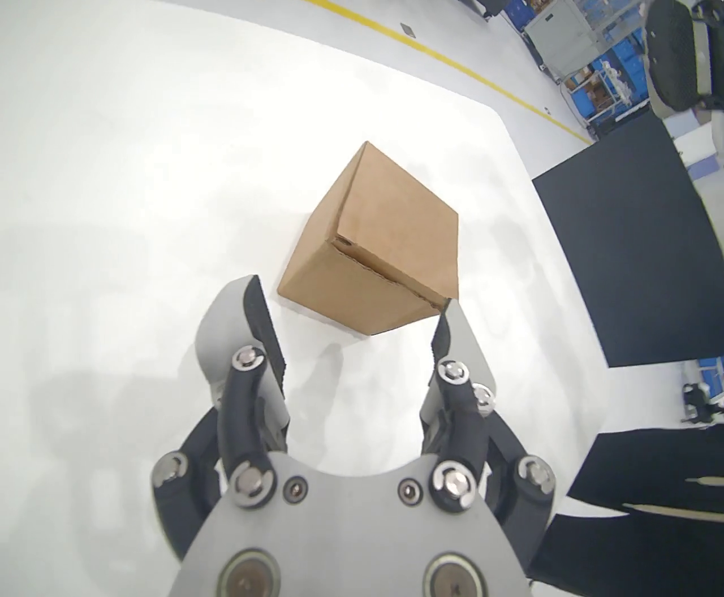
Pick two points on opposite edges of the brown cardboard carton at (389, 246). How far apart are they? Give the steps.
Actual span: about 10.8 cm
Opposite edges: (335, 320), (431, 192)
Apparent span = sqrt((431 - 335)^2 + (320 - 192)^2) = 160 px
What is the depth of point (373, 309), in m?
0.178
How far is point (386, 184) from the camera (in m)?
0.152
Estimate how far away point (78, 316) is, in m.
0.131
